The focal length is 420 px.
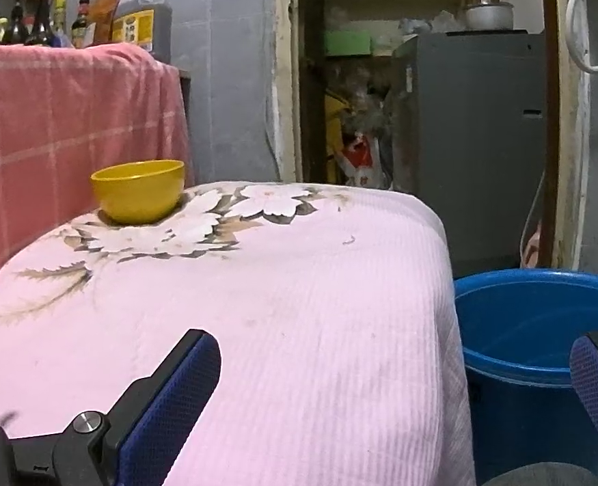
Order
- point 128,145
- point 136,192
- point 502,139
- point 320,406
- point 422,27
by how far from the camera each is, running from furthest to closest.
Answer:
point 422,27 → point 502,139 → point 128,145 → point 136,192 → point 320,406

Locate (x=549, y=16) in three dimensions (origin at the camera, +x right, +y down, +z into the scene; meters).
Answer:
(0.631, -0.599, 0.839)

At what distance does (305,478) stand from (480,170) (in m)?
1.274

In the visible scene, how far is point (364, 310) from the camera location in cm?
27.0

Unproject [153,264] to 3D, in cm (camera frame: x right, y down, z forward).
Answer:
(-13.1, 2.1, 36.0)

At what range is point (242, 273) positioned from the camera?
1.091 ft

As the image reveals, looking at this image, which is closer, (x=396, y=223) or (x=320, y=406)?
(x=320, y=406)

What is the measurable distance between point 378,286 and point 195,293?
134mm

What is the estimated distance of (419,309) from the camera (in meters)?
0.270

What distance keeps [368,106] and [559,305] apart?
4.825 feet

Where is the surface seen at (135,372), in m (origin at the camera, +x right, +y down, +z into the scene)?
(-0.096, 0.073, 0.221)

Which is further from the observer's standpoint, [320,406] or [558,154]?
[558,154]

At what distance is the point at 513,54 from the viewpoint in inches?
44.27

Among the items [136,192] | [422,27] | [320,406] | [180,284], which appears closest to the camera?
[320,406]

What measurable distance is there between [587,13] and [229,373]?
1069mm

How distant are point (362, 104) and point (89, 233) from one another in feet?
5.007

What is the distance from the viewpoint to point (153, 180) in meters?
0.509

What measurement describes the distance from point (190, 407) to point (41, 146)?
0.494 m

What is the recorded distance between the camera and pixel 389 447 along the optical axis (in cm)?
18.2

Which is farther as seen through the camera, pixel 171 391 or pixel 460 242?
pixel 460 242

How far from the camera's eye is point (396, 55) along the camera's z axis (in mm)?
1480

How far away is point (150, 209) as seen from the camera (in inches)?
20.61

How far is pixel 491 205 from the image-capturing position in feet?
4.189
